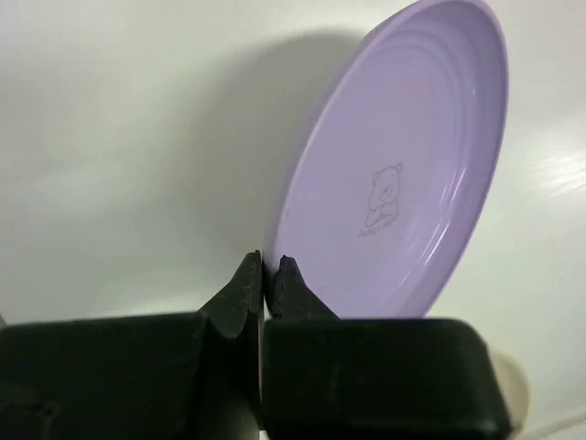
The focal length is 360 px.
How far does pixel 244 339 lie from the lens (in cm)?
6.5

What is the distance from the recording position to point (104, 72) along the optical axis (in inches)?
7.96

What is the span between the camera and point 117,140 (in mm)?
214

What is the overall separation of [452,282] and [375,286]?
115mm

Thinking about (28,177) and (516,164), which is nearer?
(28,177)

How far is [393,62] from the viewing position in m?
0.16

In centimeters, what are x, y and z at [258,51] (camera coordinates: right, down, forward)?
(-2.3, -10.2, 21.6)

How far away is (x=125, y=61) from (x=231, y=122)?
0.220ft

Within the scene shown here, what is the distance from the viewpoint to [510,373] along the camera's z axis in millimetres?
355

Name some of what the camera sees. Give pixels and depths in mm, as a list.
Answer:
- lilac plate (394,183): 200 mm

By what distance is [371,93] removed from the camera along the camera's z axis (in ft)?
0.53

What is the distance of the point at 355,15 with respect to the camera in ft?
0.73

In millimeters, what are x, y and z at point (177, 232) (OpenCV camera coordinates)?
(-80, 8, 239)

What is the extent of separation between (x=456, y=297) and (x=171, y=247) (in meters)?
0.24

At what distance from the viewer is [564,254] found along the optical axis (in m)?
0.32

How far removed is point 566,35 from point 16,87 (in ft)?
1.18

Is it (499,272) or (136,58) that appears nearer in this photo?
(136,58)

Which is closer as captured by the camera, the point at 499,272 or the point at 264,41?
the point at 264,41
